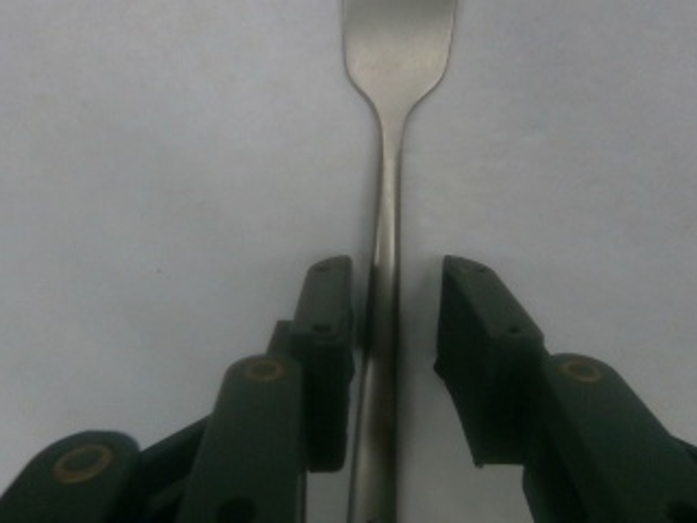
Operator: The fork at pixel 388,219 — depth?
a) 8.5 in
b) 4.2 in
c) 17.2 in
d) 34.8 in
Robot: b) 4.2 in
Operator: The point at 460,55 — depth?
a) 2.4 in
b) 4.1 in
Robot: b) 4.1 in
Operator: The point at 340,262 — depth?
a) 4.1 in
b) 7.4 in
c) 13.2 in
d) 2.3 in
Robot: a) 4.1 in
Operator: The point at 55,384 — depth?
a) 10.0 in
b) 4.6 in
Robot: b) 4.6 in
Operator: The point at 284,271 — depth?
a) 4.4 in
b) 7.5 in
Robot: a) 4.4 in
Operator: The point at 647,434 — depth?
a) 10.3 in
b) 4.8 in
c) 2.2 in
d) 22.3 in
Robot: c) 2.2 in
